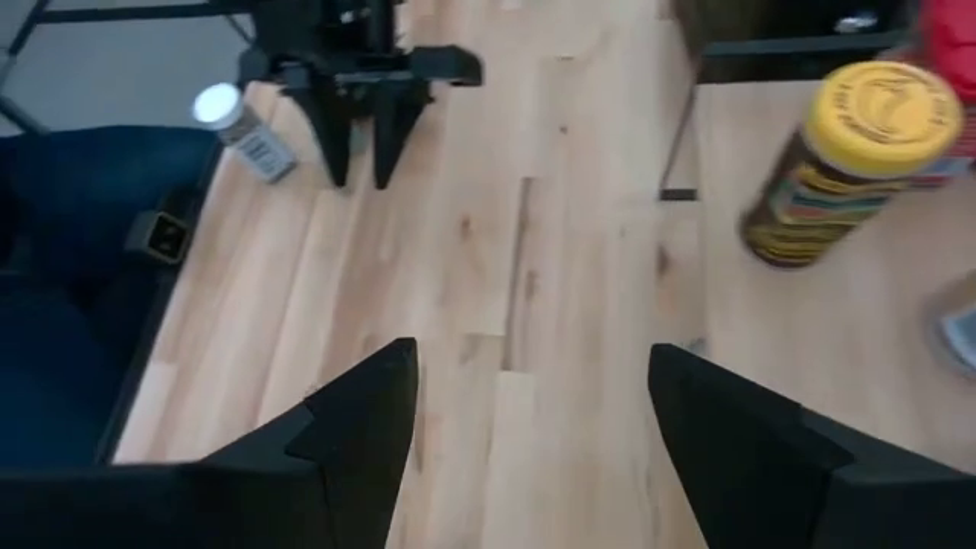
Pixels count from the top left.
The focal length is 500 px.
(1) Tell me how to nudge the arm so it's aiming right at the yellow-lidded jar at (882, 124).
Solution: Just 137 mm right and 45 mm up.
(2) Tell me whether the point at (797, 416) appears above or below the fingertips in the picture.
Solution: The point at (797, 416) appears below the fingertips in the picture.
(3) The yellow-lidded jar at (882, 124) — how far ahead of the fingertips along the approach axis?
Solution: 98 mm more.
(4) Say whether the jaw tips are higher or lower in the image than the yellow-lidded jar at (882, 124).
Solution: In the image, the jaw tips appear lower than the yellow-lidded jar at (882, 124).
